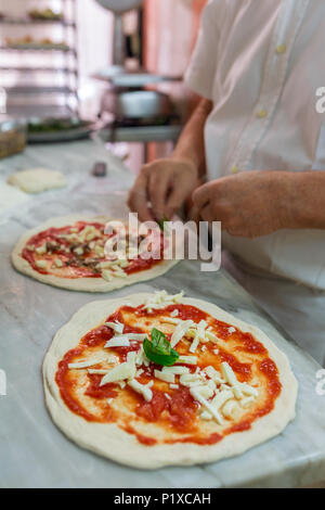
Operator: How far does the metal pot near <138, 104> extend at its longest? No need to be exact.
Robot: about 23cm
Operator: How far does the raw pizza with toppings near <165, 382> extend at its longest? No need to be exact.
Robot: about 36cm
Operator: What is the distance between the camera and the metal pot near <138, 104>? No need to be exact.
Robot: about 232cm
Operator: Camera-to-raw pizza with toppings near <165, 382> range? No need to be exact.
Robot: about 99cm
